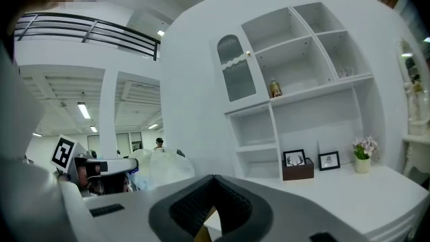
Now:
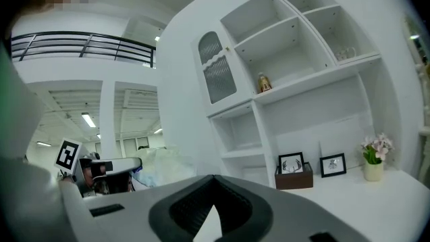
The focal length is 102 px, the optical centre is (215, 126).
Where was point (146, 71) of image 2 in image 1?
[149, 64]
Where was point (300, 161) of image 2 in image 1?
[302, 157]
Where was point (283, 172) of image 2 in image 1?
[287, 165]
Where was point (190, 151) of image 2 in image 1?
[195, 147]
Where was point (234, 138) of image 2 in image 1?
[243, 135]
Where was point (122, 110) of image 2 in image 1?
[119, 102]
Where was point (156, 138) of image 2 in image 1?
[150, 134]
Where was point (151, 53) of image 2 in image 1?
[155, 46]
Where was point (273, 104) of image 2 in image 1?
[281, 107]
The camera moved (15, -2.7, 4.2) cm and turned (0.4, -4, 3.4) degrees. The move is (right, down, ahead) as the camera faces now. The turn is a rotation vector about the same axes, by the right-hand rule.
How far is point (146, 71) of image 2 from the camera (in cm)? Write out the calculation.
Same point in image 1: (149, 64)
Lens distortion: too large to triangulate
Estimated depth: about 168.2 cm
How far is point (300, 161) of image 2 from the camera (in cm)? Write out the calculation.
Same point in image 1: (302, 157)
Lens distortion: too large to triangulate
Estimated depth: about 47.4 cm
